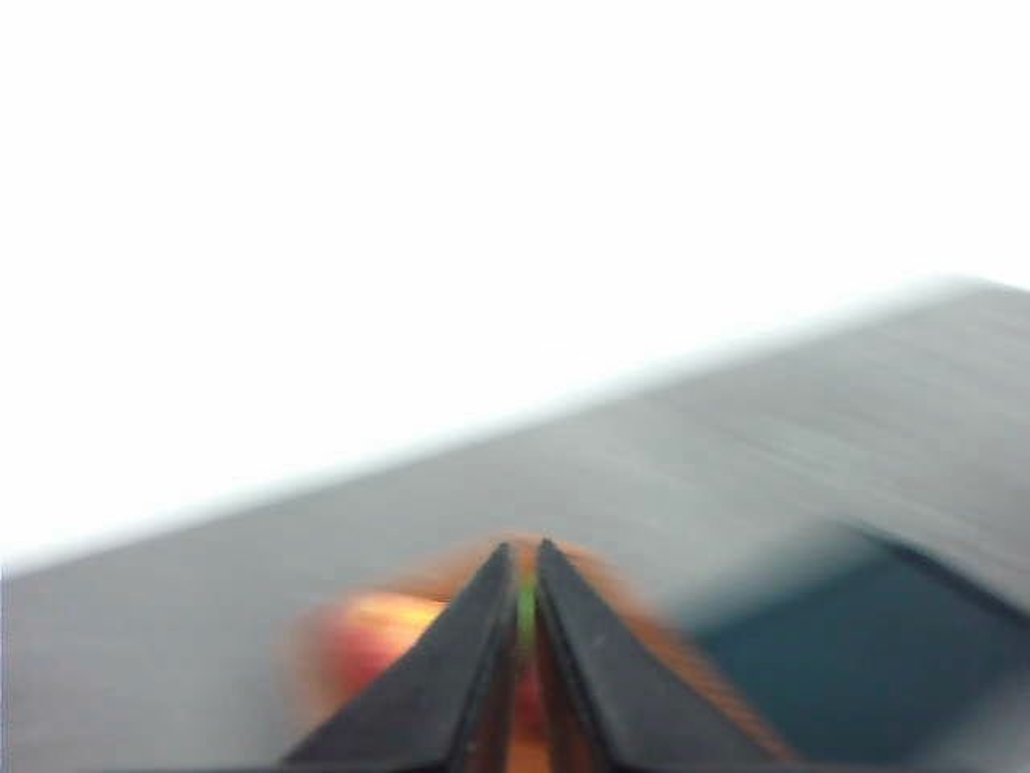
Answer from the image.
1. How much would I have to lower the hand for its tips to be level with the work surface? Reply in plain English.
The tips are 30.3 cm up.
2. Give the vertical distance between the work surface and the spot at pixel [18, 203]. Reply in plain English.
Its height is 29.7 cm.
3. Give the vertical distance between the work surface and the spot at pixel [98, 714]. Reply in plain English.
Its height is 0.0 cm.
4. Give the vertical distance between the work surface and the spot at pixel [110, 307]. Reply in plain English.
Its height is 20.4 cm.
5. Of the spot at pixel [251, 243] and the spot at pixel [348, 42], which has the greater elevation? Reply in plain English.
The spot at pixel [348, 42] is higher.
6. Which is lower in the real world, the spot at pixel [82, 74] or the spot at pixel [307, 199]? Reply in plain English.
It's the spot at pixel [307, 199].
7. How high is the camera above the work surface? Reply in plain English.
It's 38.4 cm up.
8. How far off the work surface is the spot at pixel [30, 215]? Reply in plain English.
It's 28.6 cm up.
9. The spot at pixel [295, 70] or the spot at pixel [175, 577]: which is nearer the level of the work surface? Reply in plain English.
The spot at pixel [175, 577] is lower.
